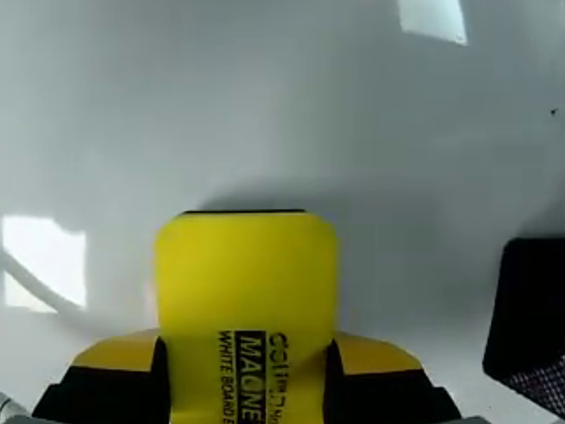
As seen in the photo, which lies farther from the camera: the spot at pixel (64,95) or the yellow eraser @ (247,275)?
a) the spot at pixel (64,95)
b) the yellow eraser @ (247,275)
a)
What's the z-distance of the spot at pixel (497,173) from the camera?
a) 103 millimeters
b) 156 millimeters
b)
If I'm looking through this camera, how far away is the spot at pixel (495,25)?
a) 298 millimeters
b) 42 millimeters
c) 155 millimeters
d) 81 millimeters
c)
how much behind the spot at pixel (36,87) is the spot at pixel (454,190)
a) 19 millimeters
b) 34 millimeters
b)
